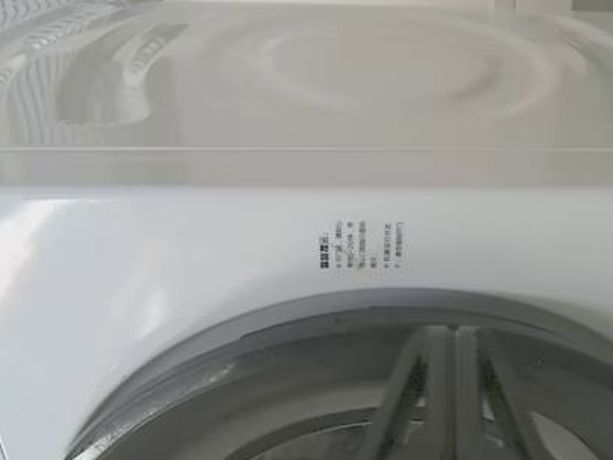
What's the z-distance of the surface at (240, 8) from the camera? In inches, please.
about 26.3in
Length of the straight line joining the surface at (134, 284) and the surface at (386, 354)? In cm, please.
about 13.8cm
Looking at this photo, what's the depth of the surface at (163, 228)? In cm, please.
about 39.2cm
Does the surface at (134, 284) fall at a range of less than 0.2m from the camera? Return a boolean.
false
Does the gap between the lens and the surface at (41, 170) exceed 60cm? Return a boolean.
false
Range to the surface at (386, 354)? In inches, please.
about 15.2in
